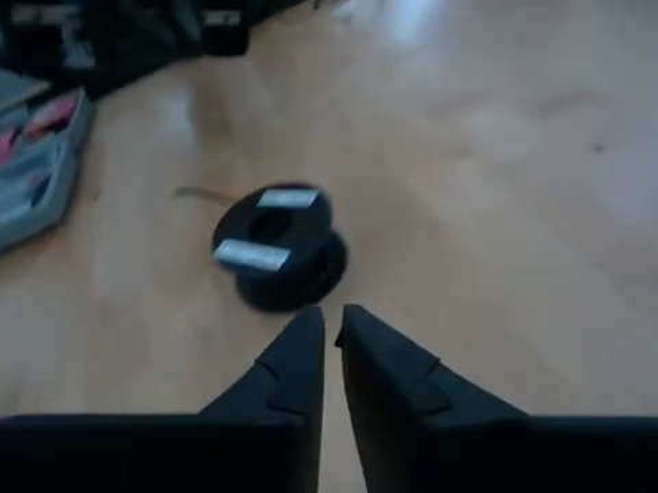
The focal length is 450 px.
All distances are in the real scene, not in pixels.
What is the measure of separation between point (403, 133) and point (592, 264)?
15.3 cm

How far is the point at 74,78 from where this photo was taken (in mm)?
522

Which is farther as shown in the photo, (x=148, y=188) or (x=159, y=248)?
(x=148, y=188)

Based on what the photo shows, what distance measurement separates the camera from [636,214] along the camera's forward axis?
0.736ft

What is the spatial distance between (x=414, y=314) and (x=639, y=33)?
269 millimetres

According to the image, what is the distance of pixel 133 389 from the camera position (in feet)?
0.747

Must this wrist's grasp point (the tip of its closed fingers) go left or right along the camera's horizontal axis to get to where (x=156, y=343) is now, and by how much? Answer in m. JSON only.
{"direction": "left", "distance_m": 0.099}

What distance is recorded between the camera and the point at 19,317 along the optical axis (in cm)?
29.3

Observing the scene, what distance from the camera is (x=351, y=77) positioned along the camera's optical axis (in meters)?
0.392

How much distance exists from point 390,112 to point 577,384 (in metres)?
0.228

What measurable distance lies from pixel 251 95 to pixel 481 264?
0.965 feet

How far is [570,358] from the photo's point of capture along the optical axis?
0.186m

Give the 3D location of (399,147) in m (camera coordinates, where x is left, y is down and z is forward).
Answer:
(-0.047, -0.068, 0.308)

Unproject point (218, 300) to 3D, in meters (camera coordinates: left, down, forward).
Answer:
(0.065, 0.032, 0.255)

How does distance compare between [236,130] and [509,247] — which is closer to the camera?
[509,247]

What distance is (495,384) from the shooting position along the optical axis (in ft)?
0.611

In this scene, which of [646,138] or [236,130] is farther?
[236,130]

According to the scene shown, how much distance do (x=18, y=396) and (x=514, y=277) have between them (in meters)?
0.281

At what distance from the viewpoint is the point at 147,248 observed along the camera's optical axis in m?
0.307

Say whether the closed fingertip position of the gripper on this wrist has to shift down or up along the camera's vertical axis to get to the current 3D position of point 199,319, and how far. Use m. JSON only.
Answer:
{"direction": "down", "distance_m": 0.023}

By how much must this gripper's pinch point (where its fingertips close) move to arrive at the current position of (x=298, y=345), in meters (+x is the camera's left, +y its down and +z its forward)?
(0.006, -0.001, -0.029)

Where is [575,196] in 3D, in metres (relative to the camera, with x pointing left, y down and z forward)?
(-0.126, -0.026, 0.241)

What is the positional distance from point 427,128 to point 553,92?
0.269 ft

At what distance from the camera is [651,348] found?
181 millimetres

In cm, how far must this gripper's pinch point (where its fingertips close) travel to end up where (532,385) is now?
11.3

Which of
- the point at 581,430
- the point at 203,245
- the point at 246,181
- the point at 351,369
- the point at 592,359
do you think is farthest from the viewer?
the point at 246,181

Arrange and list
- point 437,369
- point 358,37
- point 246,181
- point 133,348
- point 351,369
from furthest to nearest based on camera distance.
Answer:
point 358,37
point 246,181
point 133,348
point 351,369
point 437,369
